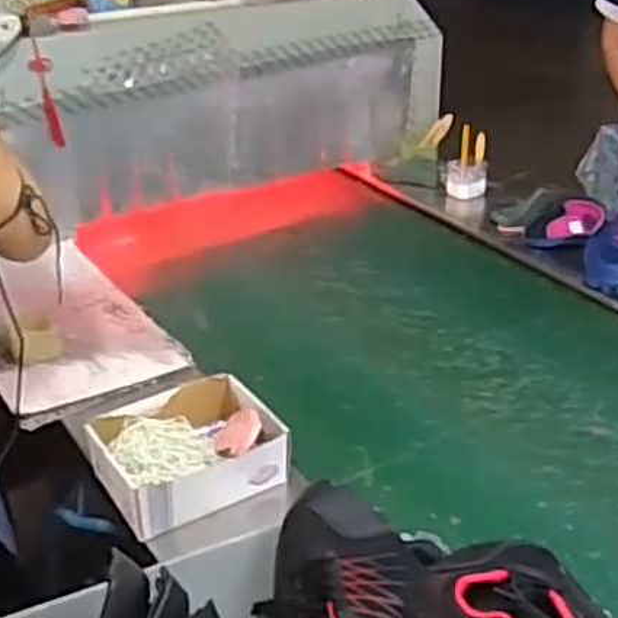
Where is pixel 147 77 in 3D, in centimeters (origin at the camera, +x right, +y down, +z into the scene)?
(-35.2, -50.5, 191.2)

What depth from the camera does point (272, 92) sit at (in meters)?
2.15

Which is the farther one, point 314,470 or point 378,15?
point 378,15

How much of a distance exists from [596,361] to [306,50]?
1060mm

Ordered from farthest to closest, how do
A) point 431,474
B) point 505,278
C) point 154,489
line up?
point 505,278 > point 431,474 > point 154,489

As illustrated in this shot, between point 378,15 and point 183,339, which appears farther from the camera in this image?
point 378,15

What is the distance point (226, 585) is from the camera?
984mm

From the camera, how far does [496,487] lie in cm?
127.9

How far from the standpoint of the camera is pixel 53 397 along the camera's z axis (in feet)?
4.83

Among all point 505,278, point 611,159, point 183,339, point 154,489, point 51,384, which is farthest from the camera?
point 611,159

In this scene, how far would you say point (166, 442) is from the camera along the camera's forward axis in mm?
1268

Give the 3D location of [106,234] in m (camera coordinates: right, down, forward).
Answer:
(-0.557, -0.205, 2.431)

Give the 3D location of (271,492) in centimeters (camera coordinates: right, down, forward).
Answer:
(-5.4, 26.2, 125.3)

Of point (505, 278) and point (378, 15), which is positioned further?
point (378, 15)

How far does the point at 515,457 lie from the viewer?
4.422 ft

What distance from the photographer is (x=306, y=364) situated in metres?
1.61

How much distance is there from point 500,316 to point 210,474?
2.846 feet

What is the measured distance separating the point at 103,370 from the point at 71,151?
0.58 m

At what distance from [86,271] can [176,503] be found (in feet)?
2.50

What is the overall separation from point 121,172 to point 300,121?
0.50m

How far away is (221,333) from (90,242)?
872mm

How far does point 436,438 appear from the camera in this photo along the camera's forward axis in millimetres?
1405

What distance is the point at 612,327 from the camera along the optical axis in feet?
5.61
